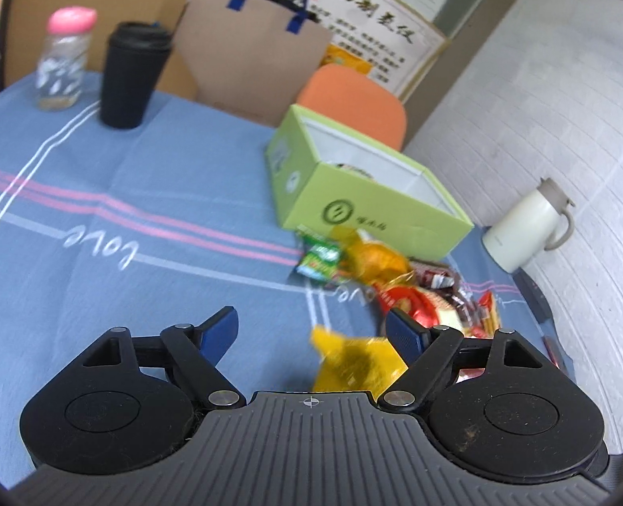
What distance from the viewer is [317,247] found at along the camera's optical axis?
29.0cm

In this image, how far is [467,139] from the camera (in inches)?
37.13

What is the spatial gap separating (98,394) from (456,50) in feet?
4.544

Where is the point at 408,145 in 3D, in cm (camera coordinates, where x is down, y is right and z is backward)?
(-48.7, 44.1, -124.2)

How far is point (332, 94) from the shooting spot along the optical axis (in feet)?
2.355

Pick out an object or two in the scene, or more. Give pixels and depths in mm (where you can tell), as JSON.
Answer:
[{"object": "yellow snack packet", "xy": [354, 360]}, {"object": "open green box", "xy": [372, 198], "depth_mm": 321}]

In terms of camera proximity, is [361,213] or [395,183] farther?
[395,183]

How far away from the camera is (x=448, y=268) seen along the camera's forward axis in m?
0.365

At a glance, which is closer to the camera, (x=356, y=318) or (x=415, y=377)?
(x=415, y=377)

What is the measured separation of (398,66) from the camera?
977 millimetres

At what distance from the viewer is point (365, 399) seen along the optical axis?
63 mm

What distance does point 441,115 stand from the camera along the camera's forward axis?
3.535 feet

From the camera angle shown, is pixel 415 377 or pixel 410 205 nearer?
pixel 415 377

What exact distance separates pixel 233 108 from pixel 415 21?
2.516ft

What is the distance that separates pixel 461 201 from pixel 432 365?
1.016 metres

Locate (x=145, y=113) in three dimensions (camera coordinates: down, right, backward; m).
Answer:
(-0.194, -0.235, -0.339)

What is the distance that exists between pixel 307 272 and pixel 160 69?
11.56 inches

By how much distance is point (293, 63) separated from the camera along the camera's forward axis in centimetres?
73.0
